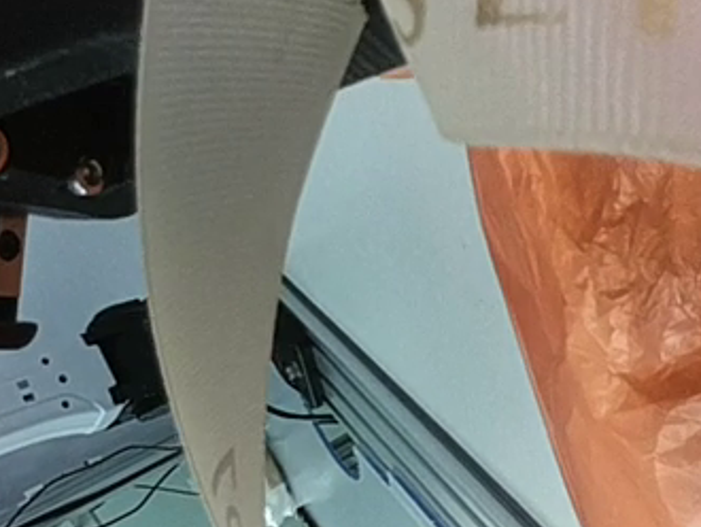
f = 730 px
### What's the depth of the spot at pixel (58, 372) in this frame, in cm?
Approx. 47.3cm.

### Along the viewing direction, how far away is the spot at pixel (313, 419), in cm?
Approx. 60.3cm.

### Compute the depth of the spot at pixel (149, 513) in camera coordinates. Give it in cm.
Approx. 93.9cm.

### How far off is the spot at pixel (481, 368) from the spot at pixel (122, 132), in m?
Approx. 0.230m.

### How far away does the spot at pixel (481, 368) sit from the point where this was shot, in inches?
Approx. 12.3in.

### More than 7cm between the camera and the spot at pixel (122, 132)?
Yes.

